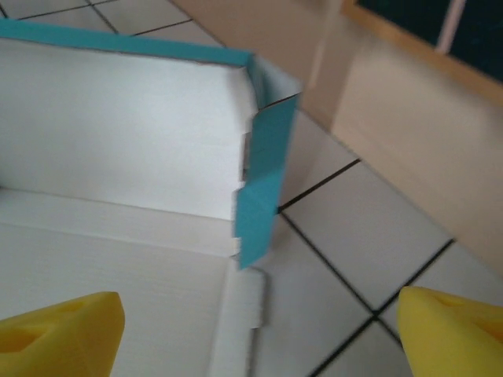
### Tell the distance of the fingers tips to the paper box located at (144,147). Give it in cm. A rough figure will do. Reply in plain English.
The fingertips are 12 cm from the paper box located at (144,147).

